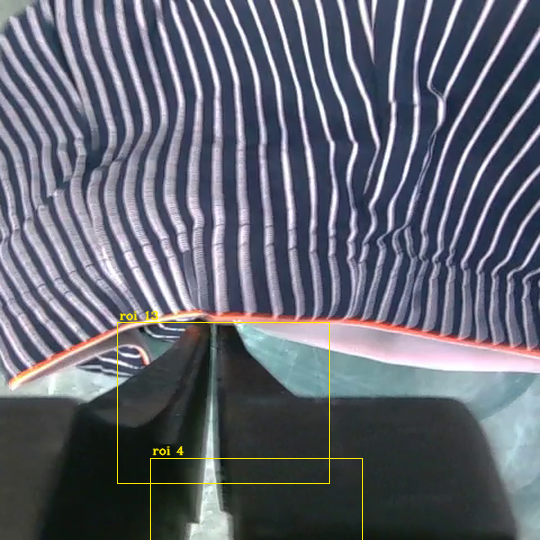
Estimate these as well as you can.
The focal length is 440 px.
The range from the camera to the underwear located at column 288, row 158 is 13.3 centimeters.
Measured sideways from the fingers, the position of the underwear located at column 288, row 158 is 2.3 centimeters to the right.
